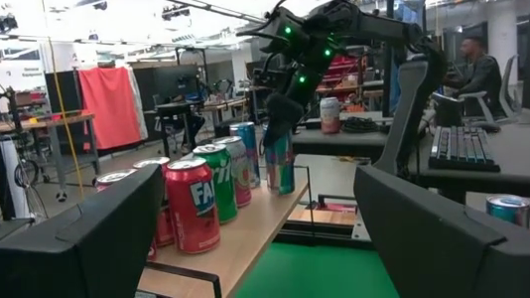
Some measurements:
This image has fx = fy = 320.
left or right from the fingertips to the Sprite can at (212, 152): left
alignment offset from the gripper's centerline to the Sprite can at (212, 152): left 3.9 centimeters, down 16.1 centimeters
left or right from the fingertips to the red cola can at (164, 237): left
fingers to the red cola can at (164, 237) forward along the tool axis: 27.8 centimeters
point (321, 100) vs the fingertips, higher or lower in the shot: higher
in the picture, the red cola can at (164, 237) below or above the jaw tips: below
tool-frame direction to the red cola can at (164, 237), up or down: down
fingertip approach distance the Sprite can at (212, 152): 36.0 centimeters
